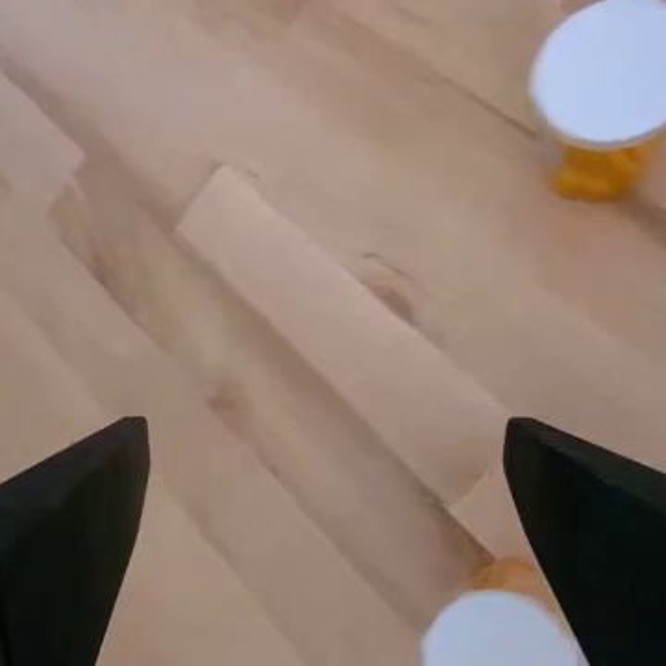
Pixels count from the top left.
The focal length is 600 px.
Input: What's the along-axis gap between the gripper tips and the white cap located at [624, 54] in mm? Digits only.
Output: 97
Input: Does reaching the white cap located at [624, 54] mean moving the hand left or right?
Output: right
